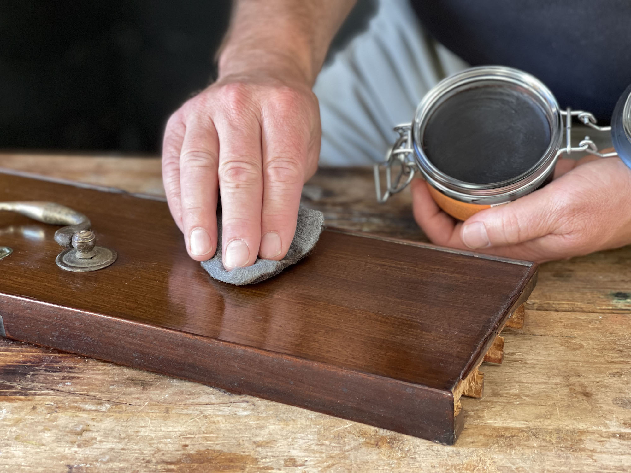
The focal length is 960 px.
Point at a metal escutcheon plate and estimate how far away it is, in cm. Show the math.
Pixel: (85, 263)
Opposite edges: (55, 262), (116, 257)
Size in the image = √((116 − 55)² + (262 − 257)²) = 61 px
Actual size ≈ 3.4 cm
Distance from the camera = focal length × actual size ÷ size in the image = 960 × 3.4 ÷ 61 = 53.5 cm
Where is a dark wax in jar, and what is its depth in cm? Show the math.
Pixel: (486, 134)
Opposite edges: (422, 143), (549, 125)
Size in the image = √((549 − 422)² + (143 − 125)²) = 128 px
Actual size ≈ 7.3 cm
Distance from the camera = focal length × actual size ÷ size in the image = 960 × 7.3 ÷ 128 = 54.8 cm
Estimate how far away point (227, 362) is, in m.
0.472
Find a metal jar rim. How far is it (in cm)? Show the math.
Pixel: (491, 188)
Opposite edges: (438, 189), (537, 79)
Size in the image = √((537 − 438)² + (189 − 79)²) = 148 px
Actual size ≈ 8.4 cm
Distance from the camera = focal length × actual size ÷ size in the image = 960 × 8.4 ÷ 148 = 54.5 cm
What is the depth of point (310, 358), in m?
0.457
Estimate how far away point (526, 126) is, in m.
0.546
